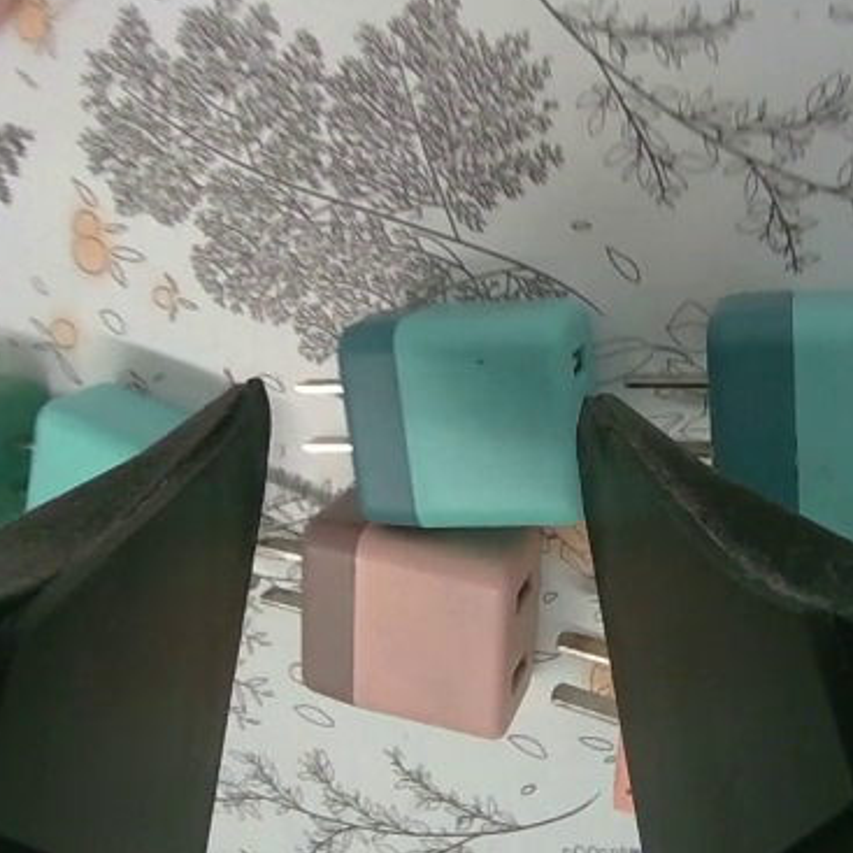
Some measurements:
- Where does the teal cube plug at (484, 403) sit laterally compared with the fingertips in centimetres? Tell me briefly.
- About 1.1 cm right, I think.
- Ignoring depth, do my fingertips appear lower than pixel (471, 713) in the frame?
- No.
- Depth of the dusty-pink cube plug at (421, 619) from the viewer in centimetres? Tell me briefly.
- Depth: 18.0 cm.
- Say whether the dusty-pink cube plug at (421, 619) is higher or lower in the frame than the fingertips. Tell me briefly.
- In the frame, the dusty-pink cube plug at (421, 619) appears lower than the fingertips.
